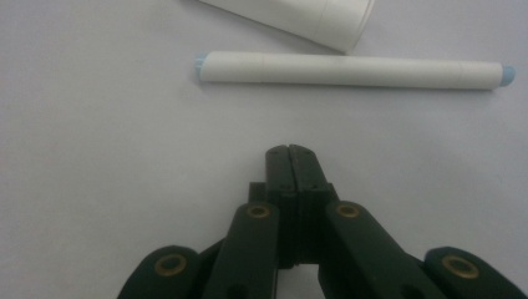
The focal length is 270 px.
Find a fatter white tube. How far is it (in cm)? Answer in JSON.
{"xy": [299, 15], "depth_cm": 12.2}
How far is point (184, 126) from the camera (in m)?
0.117
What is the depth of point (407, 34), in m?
0.141
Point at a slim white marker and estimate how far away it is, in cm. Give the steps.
Position in the image: (353, 69)
Opposite edges: (354, 85), (355, 56)
Size in pixels = sqrt((355 - 354)^2 + (85 - 56)^2) = 29 px
Physical size ≈ 1.3 cm
Depth = focal length * physical size / size in pixels = 270 * 1.3 / 29 = 12.1 cm
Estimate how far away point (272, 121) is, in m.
0.121
